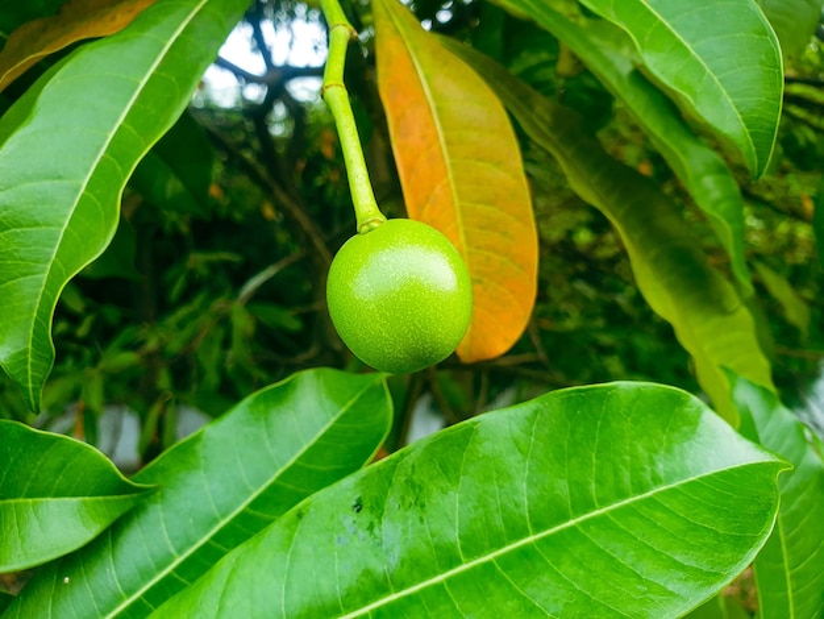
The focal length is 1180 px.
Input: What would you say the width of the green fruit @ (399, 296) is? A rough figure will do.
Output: 6 centimeters, roughly.
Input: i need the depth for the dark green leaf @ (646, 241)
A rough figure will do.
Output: Somewhere near 61 centimeters.
